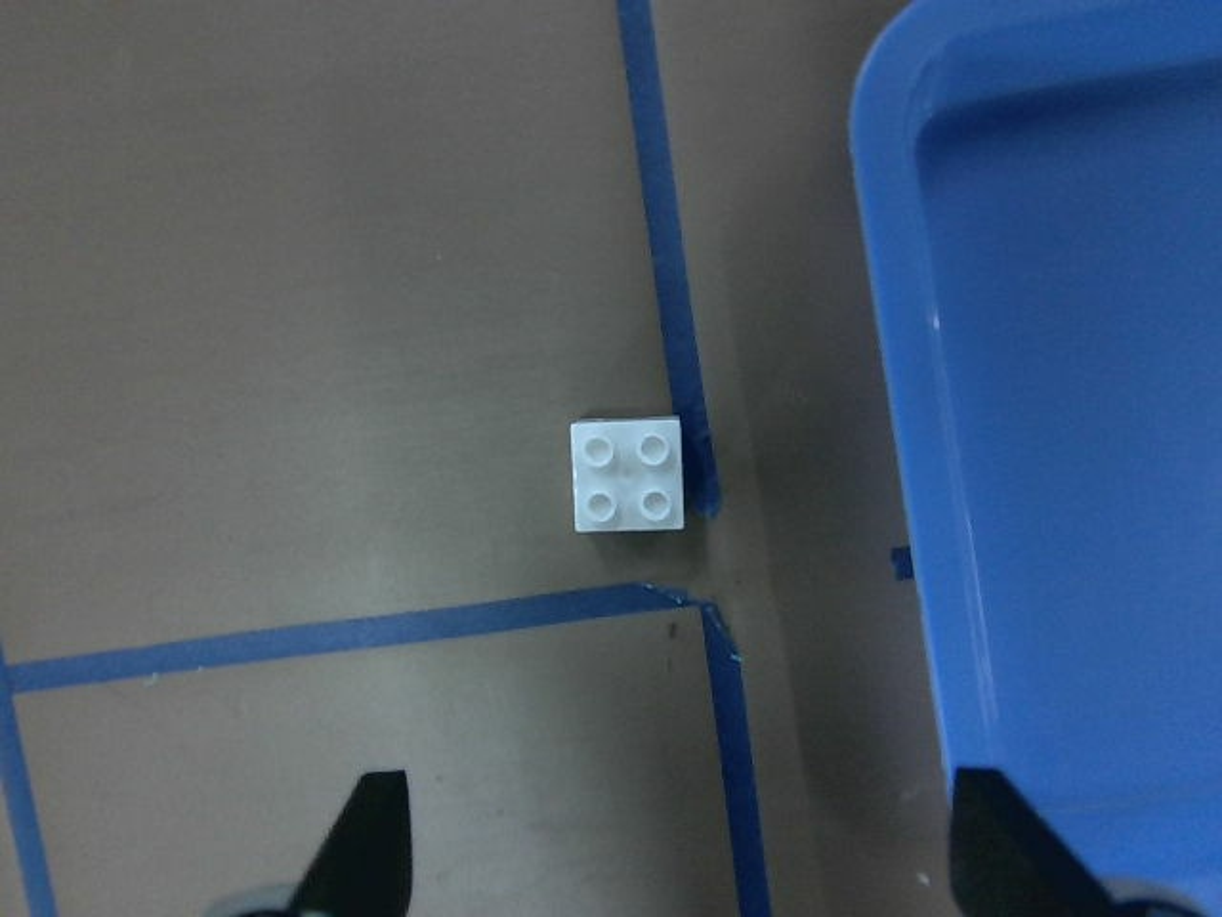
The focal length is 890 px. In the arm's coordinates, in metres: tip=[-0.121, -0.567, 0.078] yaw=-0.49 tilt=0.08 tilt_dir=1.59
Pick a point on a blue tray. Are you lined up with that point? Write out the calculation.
Blue tray: pixel (1037, 138)
Where the gripper would land: (674, 636)
Offset right in the image ≈ 0.105 m
Offset up in the image ≈ 0.142 m
Image right, in the arm's axes = (cos(yaw), sin(yaw)) = (cos(-0.49), sin(-0.49)) = (0.882, -0.471)
Image up, in the arm's axes = (-sin(yaw), cos(yaw)) = (0.471, 0.882)
Move = offset right * image right + offset up * image up = 0.105 * (0.882, -0.471) + 0.142 * (0.471, 0.882) = (0.159, 0.076) m
Goal = tip + move = (-0.121, -0.567) + (0.159, 0.076) = (0.038, -0.491) m
Distance to move = sqrt(0.159^2 + 0.076^2) = 0.176 m
Lined up (within 0.02 m)? 0.176 >= 0.02, so no
